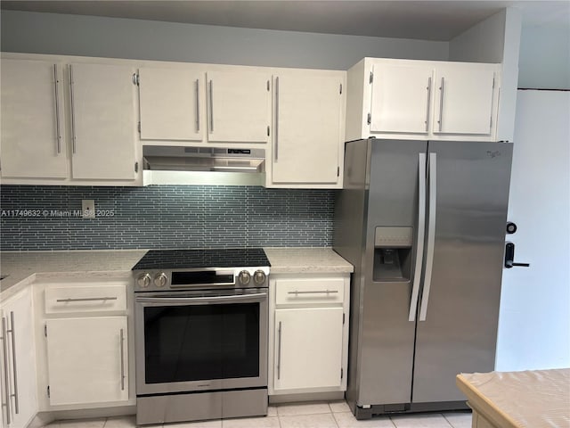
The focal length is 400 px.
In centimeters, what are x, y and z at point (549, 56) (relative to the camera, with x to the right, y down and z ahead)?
(182, -108, 274)

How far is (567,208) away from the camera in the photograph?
2.64 m

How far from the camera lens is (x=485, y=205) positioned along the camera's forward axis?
2.30 metres

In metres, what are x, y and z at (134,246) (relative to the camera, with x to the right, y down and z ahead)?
(-1.06, 0.23, 2.82)

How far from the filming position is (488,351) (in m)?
2.41

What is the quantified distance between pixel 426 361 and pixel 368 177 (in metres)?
1.15

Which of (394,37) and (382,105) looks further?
(394,37)

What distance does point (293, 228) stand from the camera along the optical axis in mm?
2965

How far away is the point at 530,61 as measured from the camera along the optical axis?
2.73 m

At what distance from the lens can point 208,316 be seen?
2.32 meters

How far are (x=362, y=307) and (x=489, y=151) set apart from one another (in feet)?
3.77

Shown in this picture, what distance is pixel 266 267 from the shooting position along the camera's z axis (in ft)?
7.70

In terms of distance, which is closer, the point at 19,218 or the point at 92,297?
the point at 92,297

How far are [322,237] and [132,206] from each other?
4.56 ft

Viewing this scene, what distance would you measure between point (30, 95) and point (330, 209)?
2.06 meters

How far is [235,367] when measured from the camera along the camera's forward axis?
2391 mm

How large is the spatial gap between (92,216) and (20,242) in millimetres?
498

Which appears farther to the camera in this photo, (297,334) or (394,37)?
(394,37)

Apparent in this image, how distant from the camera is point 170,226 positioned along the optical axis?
9.30ft

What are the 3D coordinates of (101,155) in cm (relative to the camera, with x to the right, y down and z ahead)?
(-112, -36, 243)

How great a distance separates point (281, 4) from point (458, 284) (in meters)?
1.96
